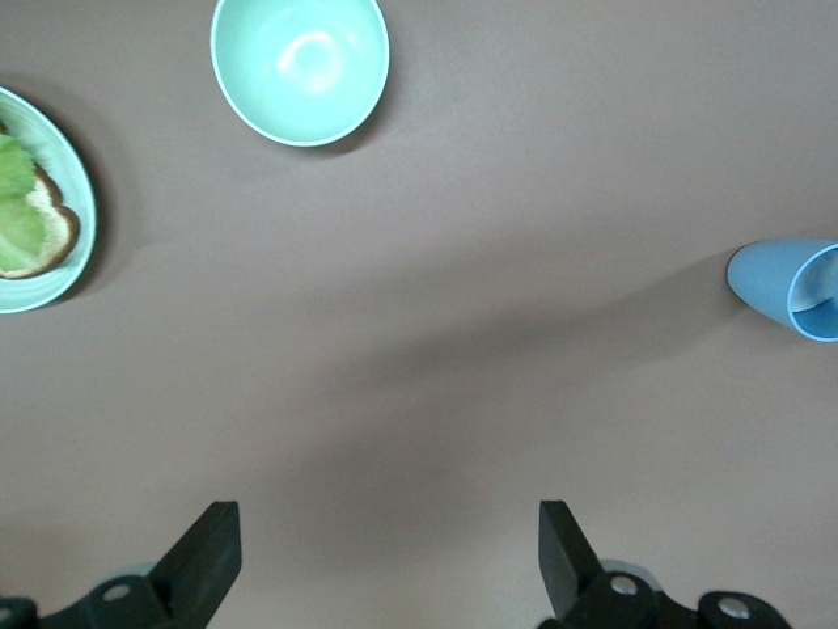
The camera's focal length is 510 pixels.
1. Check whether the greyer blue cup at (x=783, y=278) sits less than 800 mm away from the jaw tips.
yes
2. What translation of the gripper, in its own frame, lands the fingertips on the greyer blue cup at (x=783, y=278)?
right 297 mm, up 74 mm, forward 244 mm
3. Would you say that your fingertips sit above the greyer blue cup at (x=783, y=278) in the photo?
no
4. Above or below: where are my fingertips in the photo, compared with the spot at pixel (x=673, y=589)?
above
